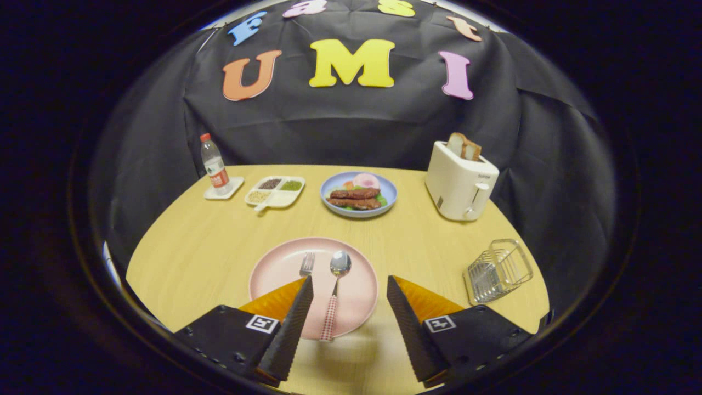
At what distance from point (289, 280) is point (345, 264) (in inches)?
4.01

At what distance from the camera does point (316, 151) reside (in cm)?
72.6

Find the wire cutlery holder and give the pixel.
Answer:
(498,270)

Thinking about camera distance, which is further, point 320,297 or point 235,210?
point 235,210

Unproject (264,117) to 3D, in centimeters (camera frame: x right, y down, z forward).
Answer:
(-40.3, -42.8, 61.7)

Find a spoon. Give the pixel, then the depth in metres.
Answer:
(335, 291), 0.244 metres

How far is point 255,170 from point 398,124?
0.619 metres

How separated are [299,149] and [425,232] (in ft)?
2.075

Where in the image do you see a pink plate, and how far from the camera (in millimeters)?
(274, 269), 266 millimeters

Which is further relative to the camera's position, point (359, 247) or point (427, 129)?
point (427, 129)

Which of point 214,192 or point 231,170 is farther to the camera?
point 231,170

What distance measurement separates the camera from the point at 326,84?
55.1 centimetres

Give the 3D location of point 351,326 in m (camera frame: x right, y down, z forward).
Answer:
(-0.006, 0.198, 0.185)

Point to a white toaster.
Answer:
[459, 184]

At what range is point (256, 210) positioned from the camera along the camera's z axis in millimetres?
384

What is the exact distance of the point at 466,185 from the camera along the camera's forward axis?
337 millimetres

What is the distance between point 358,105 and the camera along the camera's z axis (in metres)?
0.610

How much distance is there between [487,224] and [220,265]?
66.6 centimetres

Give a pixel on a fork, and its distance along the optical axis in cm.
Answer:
[307,264], 28.6 cm

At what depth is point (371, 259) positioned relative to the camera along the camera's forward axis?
0.314 meters

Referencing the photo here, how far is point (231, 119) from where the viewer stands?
593mm

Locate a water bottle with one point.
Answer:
(214,165)

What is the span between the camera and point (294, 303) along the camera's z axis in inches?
3.54
